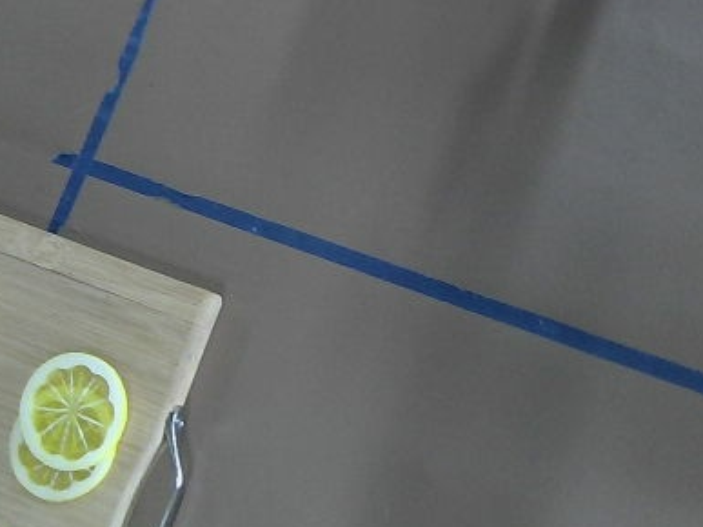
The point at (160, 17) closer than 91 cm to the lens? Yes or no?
yes
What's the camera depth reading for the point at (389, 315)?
44.3 cm
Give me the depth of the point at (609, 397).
41.4 cm
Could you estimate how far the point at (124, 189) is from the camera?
48.5 cm
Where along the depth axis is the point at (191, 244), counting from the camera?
47.2 cm
